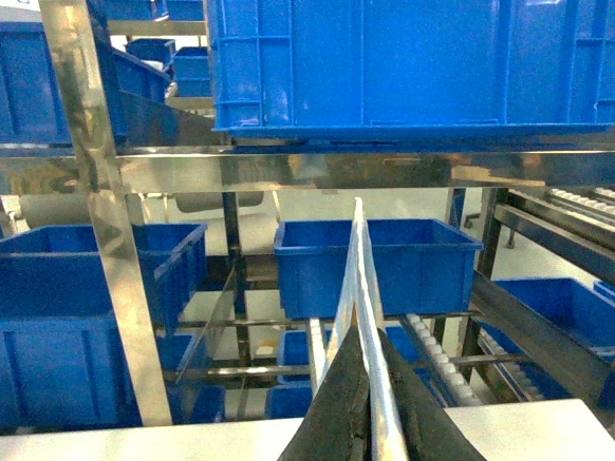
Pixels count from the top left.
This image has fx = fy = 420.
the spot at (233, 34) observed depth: 0.38 metres.
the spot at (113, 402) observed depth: 0.60 metres.
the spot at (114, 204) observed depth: 0.42 metres.
